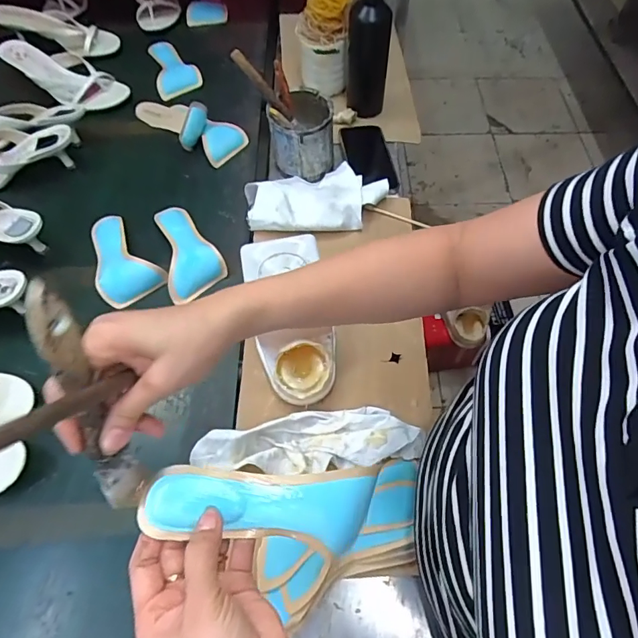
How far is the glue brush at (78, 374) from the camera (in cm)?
27.4
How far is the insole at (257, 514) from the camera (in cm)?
32.0
